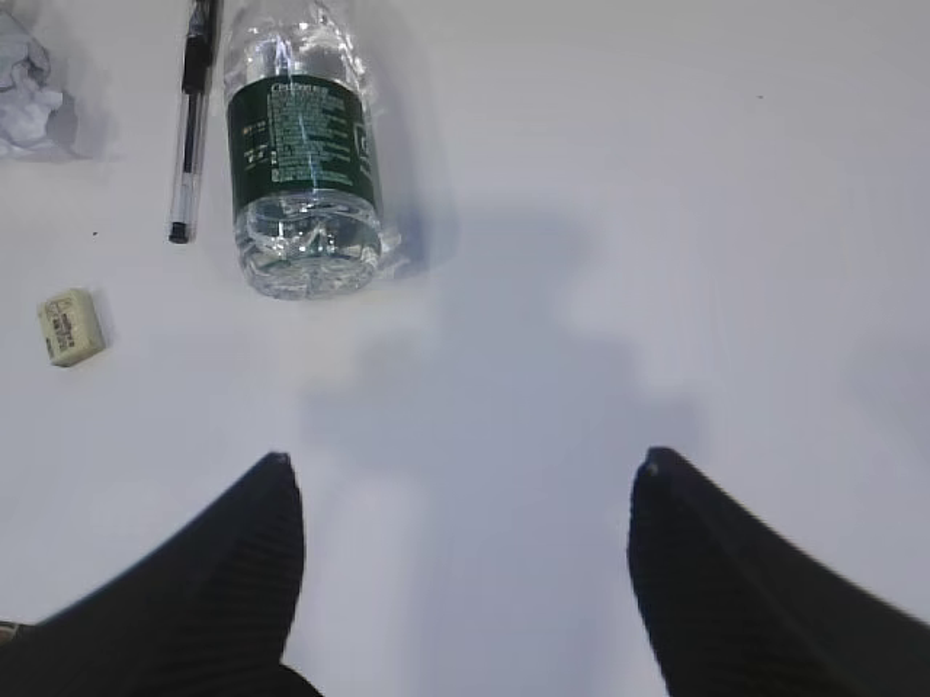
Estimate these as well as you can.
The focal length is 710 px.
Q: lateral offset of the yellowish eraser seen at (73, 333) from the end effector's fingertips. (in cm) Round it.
18 cm to the left

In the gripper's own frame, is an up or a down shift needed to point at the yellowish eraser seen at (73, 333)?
down

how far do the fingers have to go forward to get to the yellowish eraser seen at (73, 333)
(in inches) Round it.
8 in

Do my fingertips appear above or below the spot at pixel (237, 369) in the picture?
below

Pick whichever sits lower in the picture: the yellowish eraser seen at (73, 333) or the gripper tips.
the gripper tips

